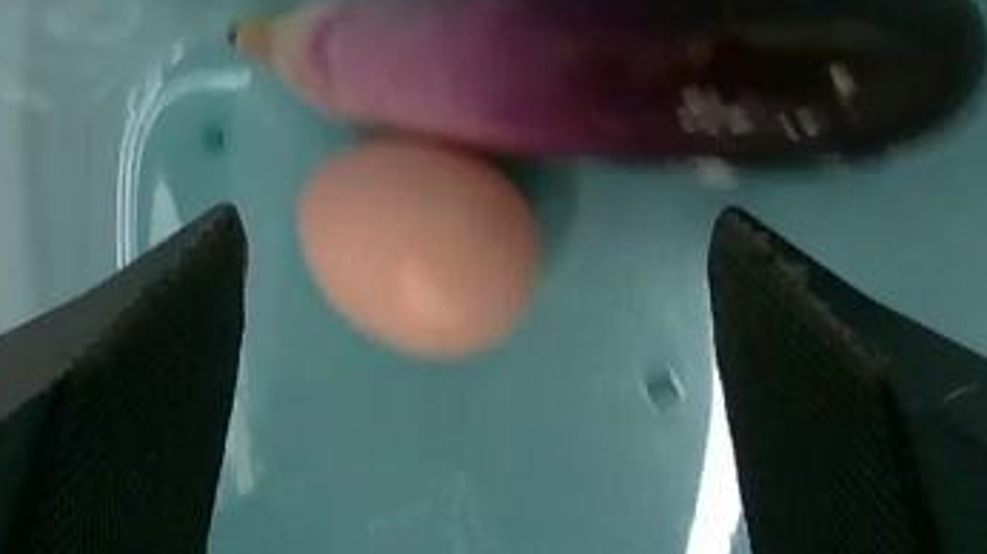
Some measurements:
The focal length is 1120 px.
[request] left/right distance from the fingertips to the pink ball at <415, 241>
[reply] left: 12 millimeters
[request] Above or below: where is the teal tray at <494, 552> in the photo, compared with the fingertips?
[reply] below
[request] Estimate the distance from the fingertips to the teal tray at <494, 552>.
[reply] 164 millimeters
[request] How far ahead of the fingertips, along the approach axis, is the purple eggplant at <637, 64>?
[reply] 70 millimeters
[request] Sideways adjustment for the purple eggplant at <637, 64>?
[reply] right: 32 millimeters
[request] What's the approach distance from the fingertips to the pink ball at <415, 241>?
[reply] 58 millimeters
